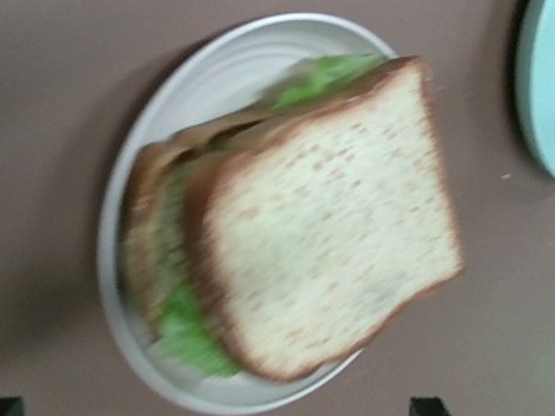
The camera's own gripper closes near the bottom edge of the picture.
left-right and up-down from the gripper's centerline to the bread slice at (x=319, y=223): 3.5 cm to the right, 2.7 cm up
the bread slice at (x=319, y=223) forward separation from fingertips along the approach axis: 11.5 cm
